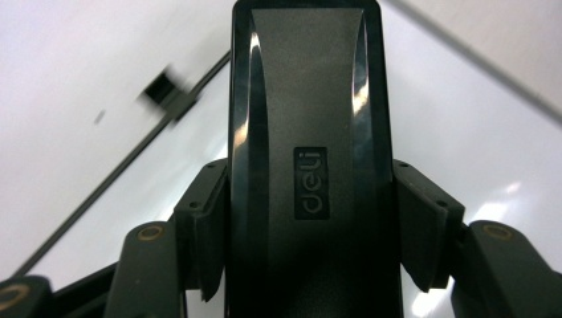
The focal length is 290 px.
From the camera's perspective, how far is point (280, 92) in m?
0.082

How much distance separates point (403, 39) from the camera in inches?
4.98

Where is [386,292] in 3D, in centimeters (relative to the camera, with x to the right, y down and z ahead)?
(2.7, 3.5, 7.5)

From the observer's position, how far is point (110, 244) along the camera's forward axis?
11.2 centimetres

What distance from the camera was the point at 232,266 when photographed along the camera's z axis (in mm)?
76

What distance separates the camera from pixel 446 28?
133 millimetres

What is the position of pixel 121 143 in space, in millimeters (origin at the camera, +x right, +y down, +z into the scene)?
(-68, -7, 122)

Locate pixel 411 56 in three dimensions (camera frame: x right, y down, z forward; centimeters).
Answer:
(5.7, -4.5, 12.5)

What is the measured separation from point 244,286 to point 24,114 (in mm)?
126

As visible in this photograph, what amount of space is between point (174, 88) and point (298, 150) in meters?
0.073

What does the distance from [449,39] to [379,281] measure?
11.6cm

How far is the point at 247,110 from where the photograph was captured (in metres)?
0.081

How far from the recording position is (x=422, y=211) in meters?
0.067

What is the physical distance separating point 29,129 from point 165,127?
60mm

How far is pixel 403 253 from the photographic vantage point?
7.6 cm

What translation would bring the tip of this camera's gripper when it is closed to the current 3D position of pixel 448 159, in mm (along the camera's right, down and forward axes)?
(59, -7, 3)

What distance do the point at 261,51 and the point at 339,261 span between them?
6.3 cm

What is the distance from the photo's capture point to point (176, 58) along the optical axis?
130mm

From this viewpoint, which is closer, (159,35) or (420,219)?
(420,219)

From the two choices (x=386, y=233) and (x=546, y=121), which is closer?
(x=386, y=233)

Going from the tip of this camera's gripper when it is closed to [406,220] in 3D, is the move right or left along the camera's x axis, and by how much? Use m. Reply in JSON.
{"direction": "right", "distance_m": 0.023}

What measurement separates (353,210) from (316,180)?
0.013m

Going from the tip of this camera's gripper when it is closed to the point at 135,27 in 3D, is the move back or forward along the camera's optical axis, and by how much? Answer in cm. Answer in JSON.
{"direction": "forward", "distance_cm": 1.9}

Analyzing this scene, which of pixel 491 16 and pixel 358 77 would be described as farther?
pixel 491 16

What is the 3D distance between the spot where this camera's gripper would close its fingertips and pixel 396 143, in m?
0.041
